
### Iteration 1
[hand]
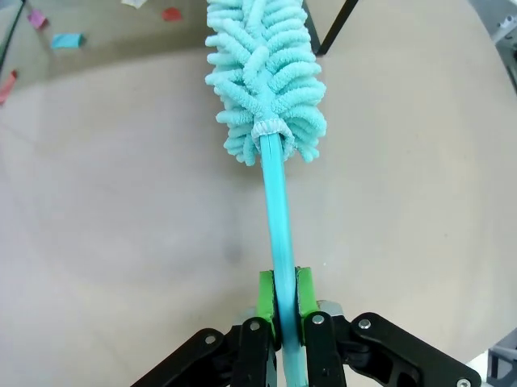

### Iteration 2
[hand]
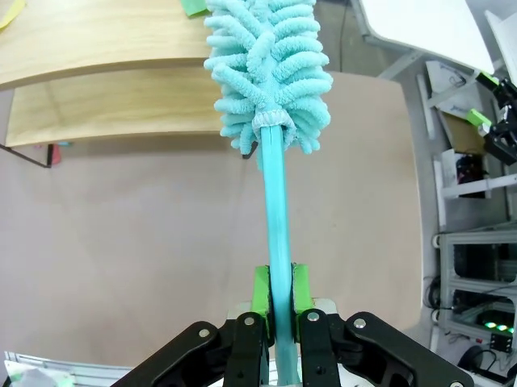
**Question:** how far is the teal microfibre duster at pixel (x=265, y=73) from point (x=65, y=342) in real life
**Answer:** About 24.2 inches.

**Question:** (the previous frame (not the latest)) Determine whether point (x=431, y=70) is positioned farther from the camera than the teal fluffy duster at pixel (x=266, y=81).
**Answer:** Yes.

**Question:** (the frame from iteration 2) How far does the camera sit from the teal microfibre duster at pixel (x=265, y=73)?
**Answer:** About 4.7 inches.

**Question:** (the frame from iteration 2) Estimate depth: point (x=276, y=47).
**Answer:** About 4.7 inches.

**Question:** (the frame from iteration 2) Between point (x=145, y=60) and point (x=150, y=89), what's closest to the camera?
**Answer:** Point (x=145, y=60).

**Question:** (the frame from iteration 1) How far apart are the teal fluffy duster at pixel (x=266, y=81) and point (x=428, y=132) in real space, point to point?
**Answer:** About 10.4 inches.

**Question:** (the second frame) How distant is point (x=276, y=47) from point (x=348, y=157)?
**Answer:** About 20.0 inches.

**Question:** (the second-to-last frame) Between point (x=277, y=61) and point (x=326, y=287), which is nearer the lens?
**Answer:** Point (x=277, y=61).

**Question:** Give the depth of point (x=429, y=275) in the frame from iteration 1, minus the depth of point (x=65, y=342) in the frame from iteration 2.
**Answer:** -6.4 inches.

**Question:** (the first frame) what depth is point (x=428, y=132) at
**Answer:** About 12.0 inches.

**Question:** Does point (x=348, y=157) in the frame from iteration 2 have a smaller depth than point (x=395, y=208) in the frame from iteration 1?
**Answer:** No.

